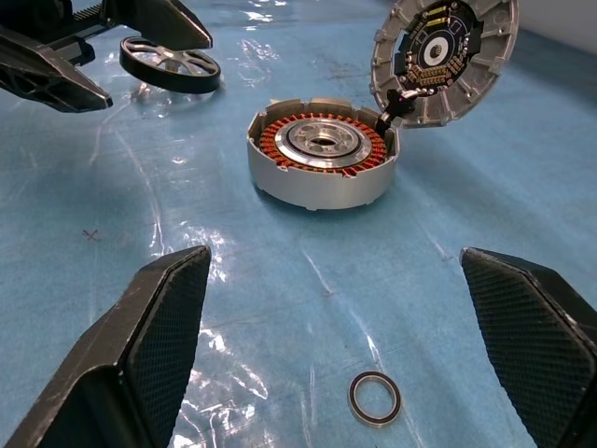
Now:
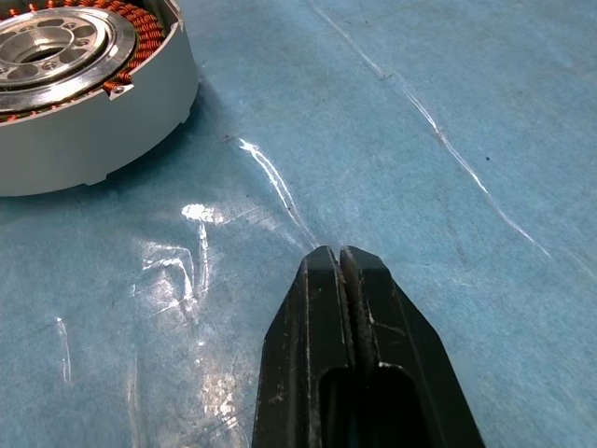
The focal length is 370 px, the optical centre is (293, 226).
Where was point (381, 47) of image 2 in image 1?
[443, 230]
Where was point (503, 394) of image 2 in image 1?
out of view
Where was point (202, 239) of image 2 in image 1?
[311, 378]
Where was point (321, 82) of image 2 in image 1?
[398, 255]
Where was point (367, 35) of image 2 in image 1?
[433, 218]
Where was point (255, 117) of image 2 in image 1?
[348, 278]
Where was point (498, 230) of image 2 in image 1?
hidden
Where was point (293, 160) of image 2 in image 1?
[378, 320]
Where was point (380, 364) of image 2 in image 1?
on the gripper
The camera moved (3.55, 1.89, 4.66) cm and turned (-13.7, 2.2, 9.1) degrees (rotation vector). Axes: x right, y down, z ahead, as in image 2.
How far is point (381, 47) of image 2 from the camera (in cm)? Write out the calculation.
Match in image 1: (443, 230)
Lens distortion: small
Without the rotation = (443, 230) rotated by (13.7, -2.2, -9.1) degrees = (423, 117)
Shift in y = 117 − 47 = 70 px
Pixels from centre = 117 − 226 = -109 px
Depth = (focal length × move down − pixels from centre × move ahead) ÷ shift = (370 × 1.89 − (-109) × 4.66) ÷ 70 = (699.3 − (-507.94)) ÷ 70 = 1207.24 ÷ 70 = 17.2 cm
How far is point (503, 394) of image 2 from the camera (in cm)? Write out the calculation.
Match in image 1: out of view, so can't triangulate
Estimated depth ≈ 8.7 cm
